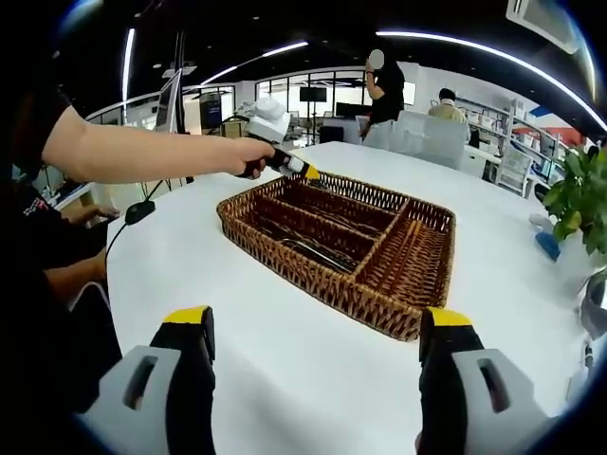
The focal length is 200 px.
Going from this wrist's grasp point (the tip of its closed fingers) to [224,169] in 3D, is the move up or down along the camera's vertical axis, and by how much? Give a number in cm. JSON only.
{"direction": "up", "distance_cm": 13.8}

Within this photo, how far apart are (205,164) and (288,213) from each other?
0.513 ft

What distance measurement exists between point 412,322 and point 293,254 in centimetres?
14.4

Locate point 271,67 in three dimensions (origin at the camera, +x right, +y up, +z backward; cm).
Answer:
(-128.4, 460.7, -461.7)

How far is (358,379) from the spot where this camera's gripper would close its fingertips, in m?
0.096

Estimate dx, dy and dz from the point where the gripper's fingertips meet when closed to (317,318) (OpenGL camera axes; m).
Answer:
(-0.008, -0.052, -0.076)

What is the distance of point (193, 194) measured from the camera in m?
0.481

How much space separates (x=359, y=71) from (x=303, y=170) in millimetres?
5400

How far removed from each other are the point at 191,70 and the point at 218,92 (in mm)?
1283

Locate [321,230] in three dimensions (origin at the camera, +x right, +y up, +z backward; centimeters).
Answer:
(1.0, -1.4, -29.7)

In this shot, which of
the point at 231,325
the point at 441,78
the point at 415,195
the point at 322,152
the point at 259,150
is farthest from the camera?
the point at 441,78

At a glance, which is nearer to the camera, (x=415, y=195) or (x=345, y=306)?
(x=345, y=306)

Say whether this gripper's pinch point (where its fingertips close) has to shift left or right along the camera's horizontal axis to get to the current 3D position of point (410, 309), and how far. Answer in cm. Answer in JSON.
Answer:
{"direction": "right", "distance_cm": 7.3}

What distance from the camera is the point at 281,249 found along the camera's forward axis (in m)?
0.229

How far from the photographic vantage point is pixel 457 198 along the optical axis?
498 mm

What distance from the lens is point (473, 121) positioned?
9.225 feet

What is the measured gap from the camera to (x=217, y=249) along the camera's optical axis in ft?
0.975

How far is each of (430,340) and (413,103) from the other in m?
4.969

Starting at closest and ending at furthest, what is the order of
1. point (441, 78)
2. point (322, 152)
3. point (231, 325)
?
point (231, 325), point (322, 152), point (441, 78)

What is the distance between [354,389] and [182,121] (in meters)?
0.939

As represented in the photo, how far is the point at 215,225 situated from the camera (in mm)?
360

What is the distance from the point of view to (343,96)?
4541mm

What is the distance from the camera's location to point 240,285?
23.8 centimetres

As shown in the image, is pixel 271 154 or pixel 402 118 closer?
pixel 271 154

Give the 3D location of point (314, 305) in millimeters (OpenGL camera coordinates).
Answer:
(0, -98, -218)

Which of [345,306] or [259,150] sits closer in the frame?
[345,306]

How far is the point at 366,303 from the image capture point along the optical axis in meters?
0.180
